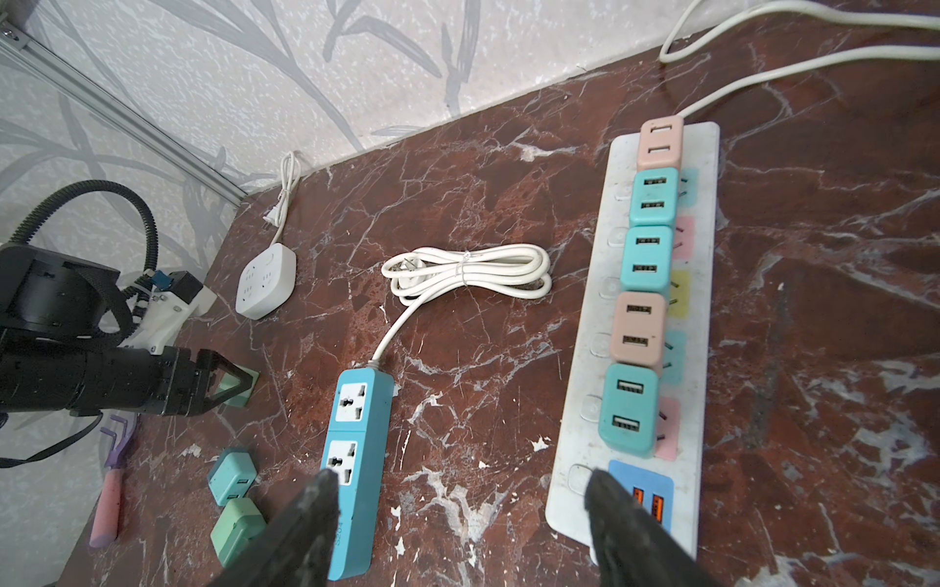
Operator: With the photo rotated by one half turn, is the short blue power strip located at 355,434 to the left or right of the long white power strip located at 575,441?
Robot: right
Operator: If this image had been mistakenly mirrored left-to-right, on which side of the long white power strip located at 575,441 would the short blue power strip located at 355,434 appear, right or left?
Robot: right
